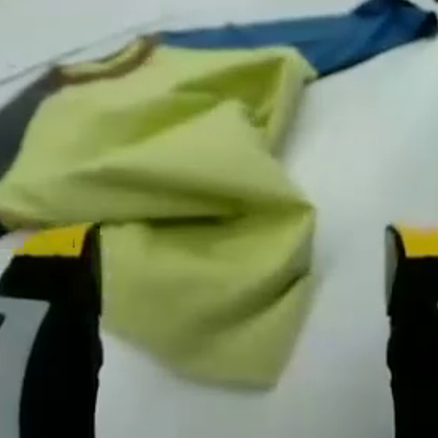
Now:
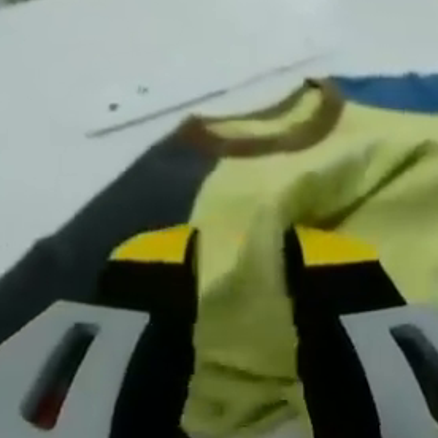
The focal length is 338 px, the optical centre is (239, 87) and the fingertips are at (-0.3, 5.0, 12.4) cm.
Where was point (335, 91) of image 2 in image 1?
[157, 40]
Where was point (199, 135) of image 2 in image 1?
[55, 76]
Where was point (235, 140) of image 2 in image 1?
[76, 76]
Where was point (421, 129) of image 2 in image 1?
[213, 59]
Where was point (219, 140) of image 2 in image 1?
[67, 77]
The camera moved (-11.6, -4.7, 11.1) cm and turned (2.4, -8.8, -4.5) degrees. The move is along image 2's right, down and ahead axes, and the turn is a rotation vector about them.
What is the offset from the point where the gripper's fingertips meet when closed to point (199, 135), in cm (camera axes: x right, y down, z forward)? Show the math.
Same point in image 1: (55, 76)
Lens distortion: too large to triangulate
Depth ≈ 24.1 cm
Right of the camera = (x - centre x) * depth / focal length = (199 - 239) * 24.1 / 338 = -2.9 cm
Down from the camera = (y - centre y) * depth / focal length = (135 - 87) * 24.1 / 338 = 3.4 cm
From the fingertips = (right, down, depth) - fingertips = (-2.9, 3.4, 24.1) - (-0.3, 5.0, 12.4) = (-2.6, -1.6, 11.7) cm
If I closed now, would that point be between the fingertips? no
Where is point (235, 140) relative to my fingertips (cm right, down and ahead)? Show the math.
Same point in image 1: (76, 76)
Lens distortion: too large to triangulate
Depth ≈ 23.5 cm
Right of the camera = (x - centre x) * depth / focal length = (235 - 239) * 23.5 / 338 = -0.3 cm
Down from the camera = (y - centre y) * depth / focal length = (140 - 87) * 23.5 / 338 = 3.7 cm
From the fingertips = (right, down, depth) - fingertips = (-0.3, 3.7, 23.5) - (-0.3, 5.0, 12.4) = (0.0, -1.3, 11.1) cm
If I closed now, would that point be between the fingertips? no
